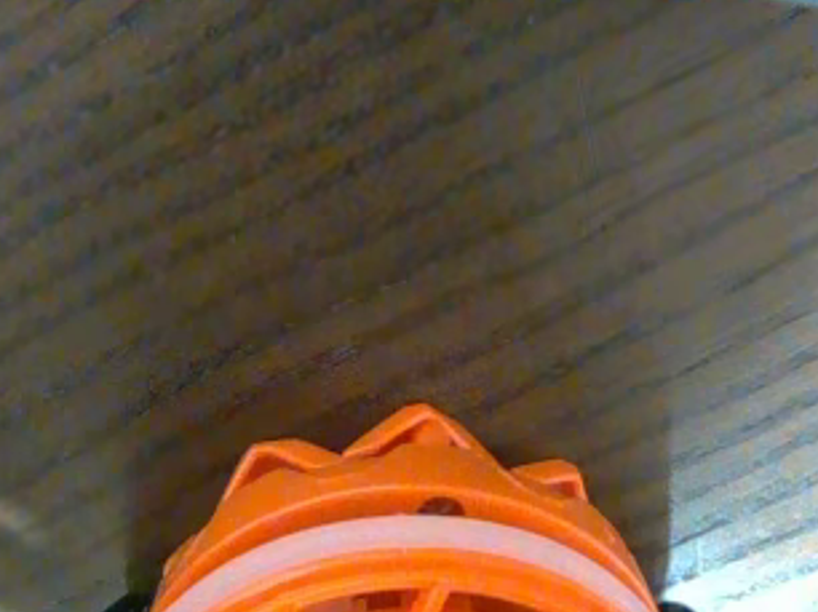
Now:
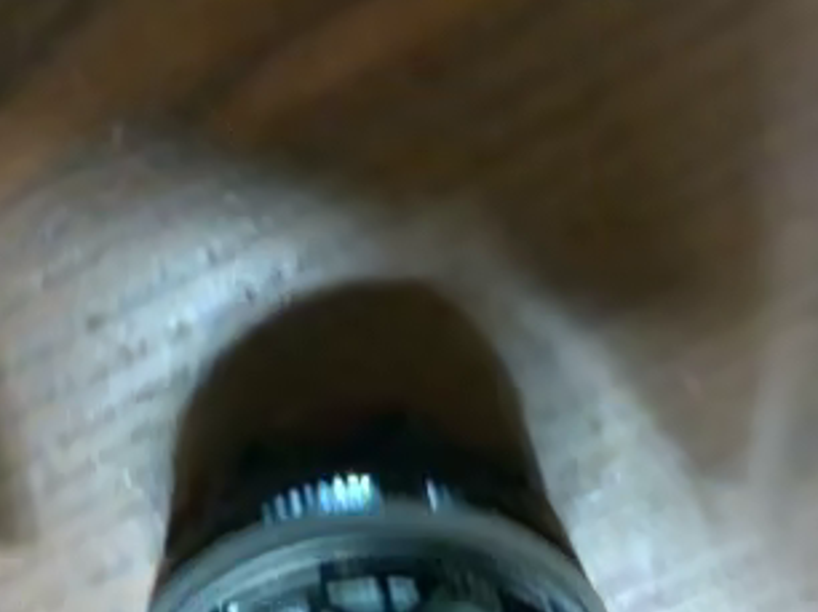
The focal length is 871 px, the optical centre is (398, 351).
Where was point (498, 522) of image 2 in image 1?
moved
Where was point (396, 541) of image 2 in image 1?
moved
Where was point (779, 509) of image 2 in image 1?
out of view
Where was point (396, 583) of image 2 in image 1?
moved
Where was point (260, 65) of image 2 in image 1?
out of view
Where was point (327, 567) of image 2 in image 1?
moved
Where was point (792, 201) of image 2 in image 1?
out of view
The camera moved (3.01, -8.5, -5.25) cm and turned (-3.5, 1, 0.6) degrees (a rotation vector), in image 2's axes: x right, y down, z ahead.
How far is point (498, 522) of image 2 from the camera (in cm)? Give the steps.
Same point in image 1: it moved, so can't triangulate
Depth by eye: about 8.5 cm
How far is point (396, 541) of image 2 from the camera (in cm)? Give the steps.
Same point in image 1: it moved, so can't triangulate
Depth by eye: about 8.1 cm
